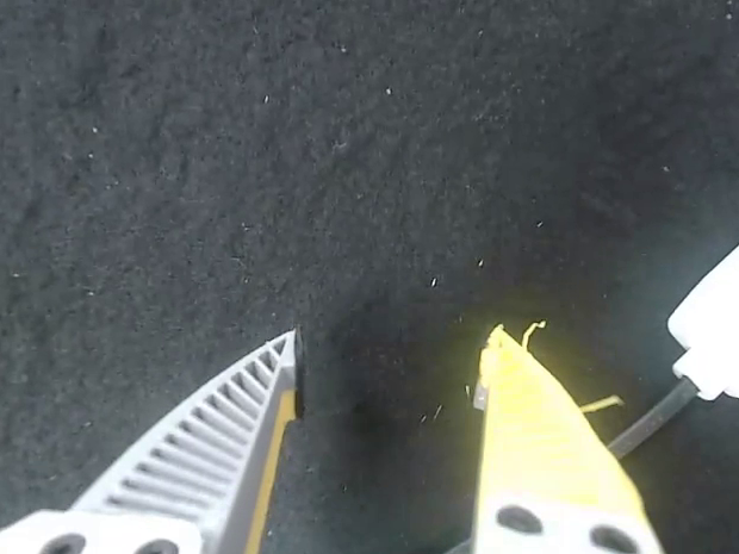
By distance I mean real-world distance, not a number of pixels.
The estimated distance from pixel (156,498) to pixel (293,169) is 0.099 m.
Comparing pixel (592,490) with pixel (293,169), the nearer to the camera is pixel (592,490).
Of pixel (254,539) and pixel (398,45), the one in front from the camera's view is pixel (254,539).
The estimated depth of pixel (156,498) from the camera is 0.079 m.
The depth of pixel (308,537) is 0.141 m.
Relative to the camera, pixel (13,120) sits at a depth of 0.156 m.
